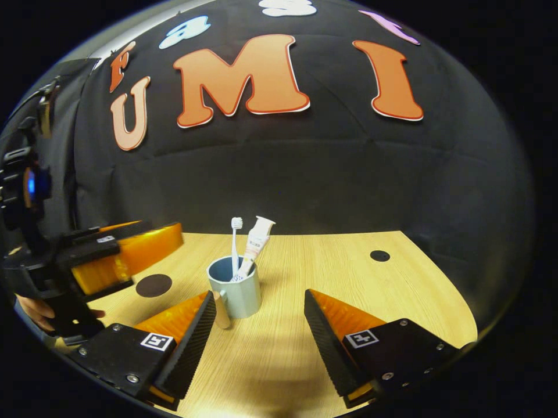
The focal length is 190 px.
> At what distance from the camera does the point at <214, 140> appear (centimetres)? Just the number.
46.7
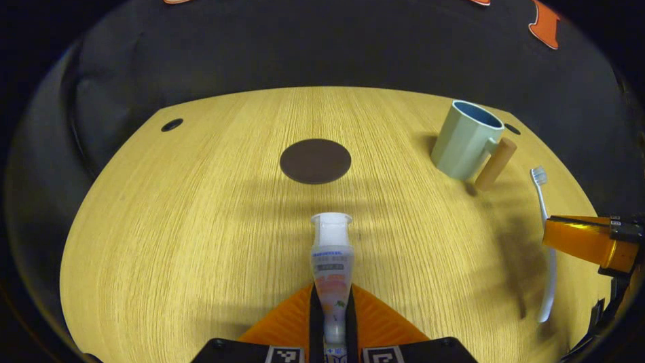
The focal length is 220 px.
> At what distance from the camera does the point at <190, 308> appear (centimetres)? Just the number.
14.5
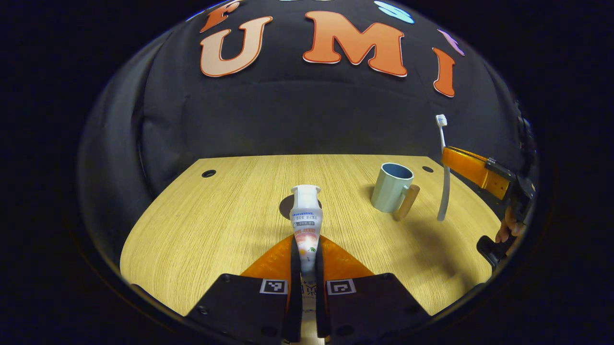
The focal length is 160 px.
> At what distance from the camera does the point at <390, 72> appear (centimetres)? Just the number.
38.0
